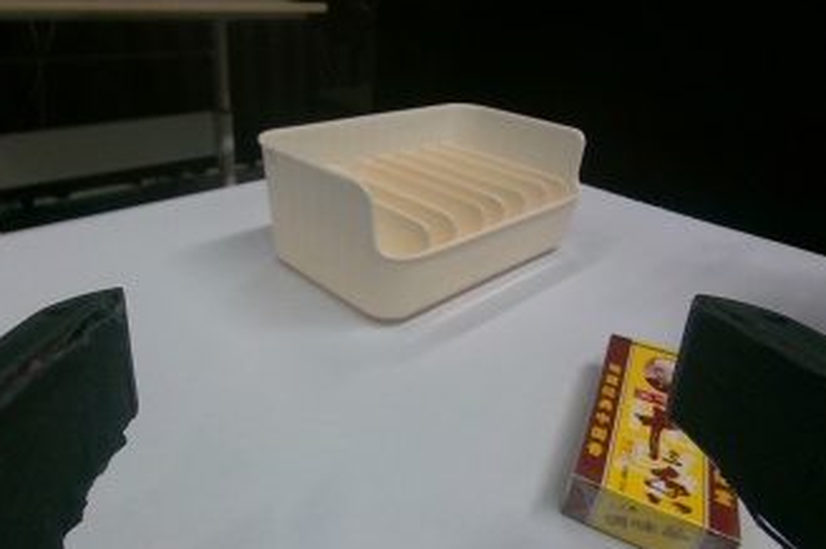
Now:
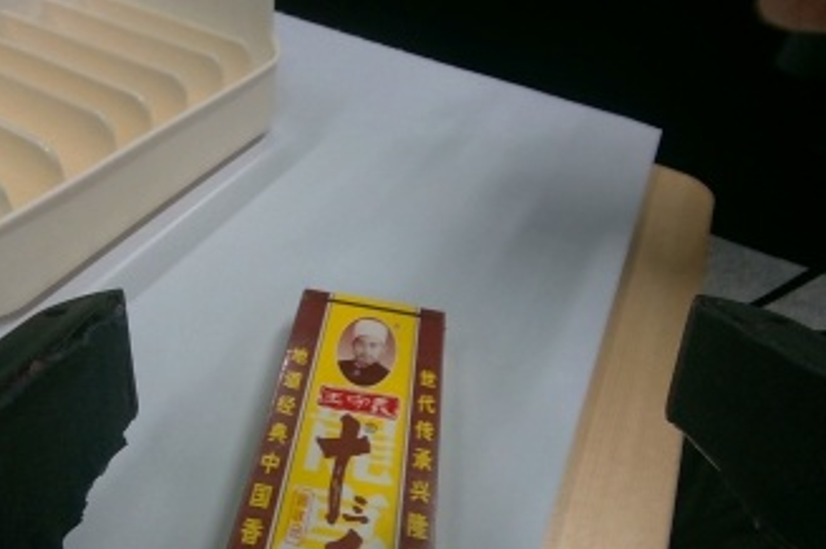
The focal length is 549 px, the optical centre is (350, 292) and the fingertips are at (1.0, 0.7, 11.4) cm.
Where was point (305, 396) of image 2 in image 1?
[623, 391]
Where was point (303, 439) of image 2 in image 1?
[625, 413]
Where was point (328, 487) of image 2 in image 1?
[648, 440]
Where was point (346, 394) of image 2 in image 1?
[654, 395]
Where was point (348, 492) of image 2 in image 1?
[664, 447]
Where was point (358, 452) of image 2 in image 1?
[668, 427]
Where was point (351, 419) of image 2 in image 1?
[659, 410]
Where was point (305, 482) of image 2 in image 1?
[630, 434]
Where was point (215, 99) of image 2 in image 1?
[543, 210]
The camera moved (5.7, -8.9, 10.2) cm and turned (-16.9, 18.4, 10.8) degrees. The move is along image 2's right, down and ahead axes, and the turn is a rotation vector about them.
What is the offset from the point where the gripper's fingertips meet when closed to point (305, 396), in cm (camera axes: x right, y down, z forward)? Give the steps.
Match in image 1: (623, 391)
Lens distortion: small
With the camera's turn undone = (623, 391) rotated by (16.9, -18.4, -10.8) degrees = (425, 193)
Parallax in y = 193 − 396 = -203 px
Pixels from centre = 193 − 292 = -99 px
Depth = (focal length × move down − pixels from centre × move ahead) ÷ parallax = (549 × (-8.9) − (-99) × 10.2) ÷ (-203) = (-4886.1 − (-1009.8)) ÷ (-203) = -3876.3 ÷ (-203) = 19.1 cm
Right of the camera = (x − centre x) × depth ÷ focal length = (305 − 350) × 19.1 ÷ 549 = -1.6 cm
Down from the camera = (y − centre y) × depth ÷ focal length = (396 − 292) × 19.1 ÷ 549 = 3.6 cm
Offset = (right, down, depth) − fingertips = (-1.6, 3.6, 19.1) − (1.0, 0.7, 11.4) = (-2.6, 2.9, 7.7) cm
Would the fingertips close on that exact spot? no
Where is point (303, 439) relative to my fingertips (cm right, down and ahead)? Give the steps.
Match in image 1: (625, 413)
Lens distortion: small
With the camera's turn undone = (625, 413) rotated by (16.9, -18.4, -10.8) degrees = (429, 213)
Parallax in y = 213 − 439 = -226 px
Pixels from centre = 213 − 292 = -79 px
Depth = (focal length × move down − pixels from centre × move ahead) ÷ parallax = (549 × (-8.9) − (-79) × 10.2) ÷ (-226) = (-4886.1 − (-805.8)) ÷ (-226) = -4080.3 ÷ (-226) = 18.1 cm
Right of the camera = (x − centre x) × depth ÷ focal length = (303 − 350) × 18.1 ÷ 549 = -1.5 cm
Down from the camera = (y − centre y) × depth ÷ focal length = (439 − 292) × 18.1 ÷ 549 = 4.8 cm
Offset = (right, down, depth) − fingertips = (-1.5, 4.8, 18.1) − (1.0, 0.7, 11.4) = (-2.5, 4.1, 6.7) cm
Would the fingertips close on that exact spot? no
